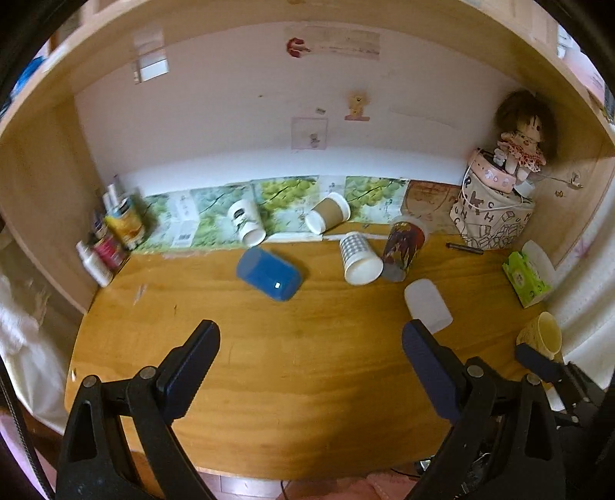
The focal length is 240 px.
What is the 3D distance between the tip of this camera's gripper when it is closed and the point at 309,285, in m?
0.30

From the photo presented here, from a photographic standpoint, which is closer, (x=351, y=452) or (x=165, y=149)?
(x=351, y=452)

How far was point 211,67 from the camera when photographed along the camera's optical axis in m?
0.29

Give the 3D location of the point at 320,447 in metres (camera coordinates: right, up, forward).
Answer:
(0.017, -0.266, 0.250)

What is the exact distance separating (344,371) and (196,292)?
30.7 cm

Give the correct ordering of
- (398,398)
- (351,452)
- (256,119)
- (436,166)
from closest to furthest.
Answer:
(351,452) → (398,398) → (256,119) → (436,166)

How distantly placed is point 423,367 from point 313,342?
11.63 inches

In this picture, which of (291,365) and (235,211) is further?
(235,211)

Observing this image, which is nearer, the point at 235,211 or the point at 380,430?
the point at 380,430

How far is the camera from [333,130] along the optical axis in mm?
414

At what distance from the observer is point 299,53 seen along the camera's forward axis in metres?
0.29

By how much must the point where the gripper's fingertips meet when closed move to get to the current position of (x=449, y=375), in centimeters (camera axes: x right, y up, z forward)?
(5.0, -0.7, -6.6)

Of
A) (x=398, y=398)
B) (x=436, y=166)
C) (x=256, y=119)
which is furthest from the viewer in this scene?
(x=436, y=166)

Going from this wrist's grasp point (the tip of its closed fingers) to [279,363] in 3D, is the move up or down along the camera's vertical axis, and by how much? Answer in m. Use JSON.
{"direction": "down", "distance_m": 0.129}

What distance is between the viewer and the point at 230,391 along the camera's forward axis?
30.4cm

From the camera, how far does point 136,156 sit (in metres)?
0.40

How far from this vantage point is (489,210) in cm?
40.3

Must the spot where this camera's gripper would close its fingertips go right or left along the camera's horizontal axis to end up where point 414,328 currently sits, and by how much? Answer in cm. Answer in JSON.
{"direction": "right", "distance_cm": 4.8}

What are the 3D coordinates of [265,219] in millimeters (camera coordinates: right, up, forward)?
(-101, 88, 550)

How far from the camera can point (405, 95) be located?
0.35 meters

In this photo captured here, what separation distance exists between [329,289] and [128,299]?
1.417 ft

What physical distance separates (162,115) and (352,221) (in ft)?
1.60

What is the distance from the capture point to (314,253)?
48.4 cm

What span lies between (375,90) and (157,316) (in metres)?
0.59

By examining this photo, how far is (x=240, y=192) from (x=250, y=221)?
9.1 cm

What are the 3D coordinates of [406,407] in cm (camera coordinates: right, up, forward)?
(14.8, -22.8, 28.2)

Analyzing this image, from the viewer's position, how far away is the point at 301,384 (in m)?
0.32
